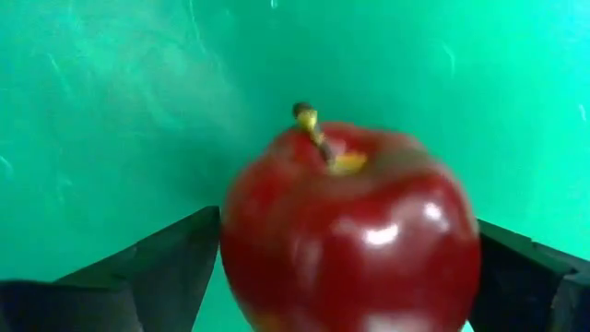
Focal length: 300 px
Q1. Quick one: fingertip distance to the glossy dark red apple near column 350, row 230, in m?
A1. 0.044 metres.

